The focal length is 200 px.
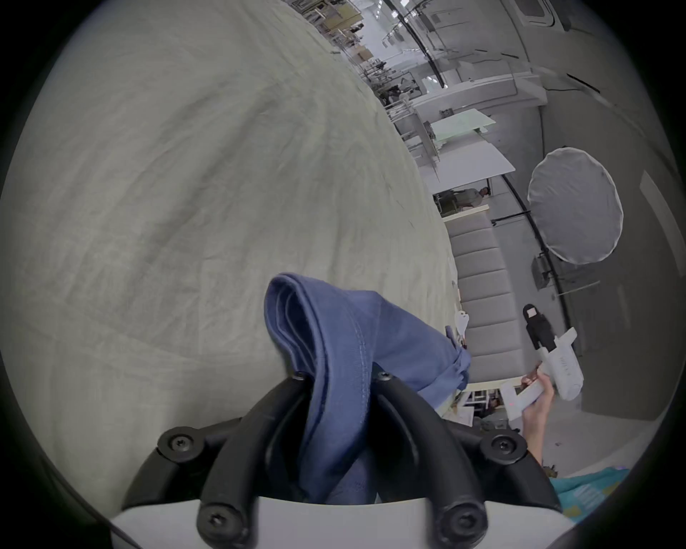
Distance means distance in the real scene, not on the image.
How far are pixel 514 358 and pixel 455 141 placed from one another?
13.265 ft

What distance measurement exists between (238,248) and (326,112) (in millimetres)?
236

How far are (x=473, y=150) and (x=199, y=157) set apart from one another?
4047 millimetres

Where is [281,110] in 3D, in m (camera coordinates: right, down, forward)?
(-0.056, -0.148, 0.138)

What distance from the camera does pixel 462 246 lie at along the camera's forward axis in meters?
1.211

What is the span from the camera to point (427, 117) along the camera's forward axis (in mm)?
4027

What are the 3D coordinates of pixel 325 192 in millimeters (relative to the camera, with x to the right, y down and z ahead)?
(-16, -74, 170)

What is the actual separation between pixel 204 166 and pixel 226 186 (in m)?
0.017

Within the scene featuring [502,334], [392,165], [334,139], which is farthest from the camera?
[502,334]

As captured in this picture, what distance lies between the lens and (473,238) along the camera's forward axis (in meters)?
1.179

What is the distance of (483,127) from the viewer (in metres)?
2.765

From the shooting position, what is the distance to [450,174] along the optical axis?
8.780ft

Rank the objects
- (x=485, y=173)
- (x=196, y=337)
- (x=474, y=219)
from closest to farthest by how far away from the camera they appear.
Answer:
(x=196, y=337) < (x=474, y=219) < (x=485, y=173)

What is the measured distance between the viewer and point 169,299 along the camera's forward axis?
6.1 cm

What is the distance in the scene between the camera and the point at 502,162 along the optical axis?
6.957 ft

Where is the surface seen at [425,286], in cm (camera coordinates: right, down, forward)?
(16.4, 2.2, 38.7)

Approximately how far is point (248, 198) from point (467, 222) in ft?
4.972

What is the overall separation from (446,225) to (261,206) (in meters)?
1.507

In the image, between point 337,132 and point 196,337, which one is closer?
point 196,337

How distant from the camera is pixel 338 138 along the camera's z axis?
221 mm

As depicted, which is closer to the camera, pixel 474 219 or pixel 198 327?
pixel 198 327

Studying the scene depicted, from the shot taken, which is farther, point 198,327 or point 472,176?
point 472,176

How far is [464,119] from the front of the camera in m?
2.855
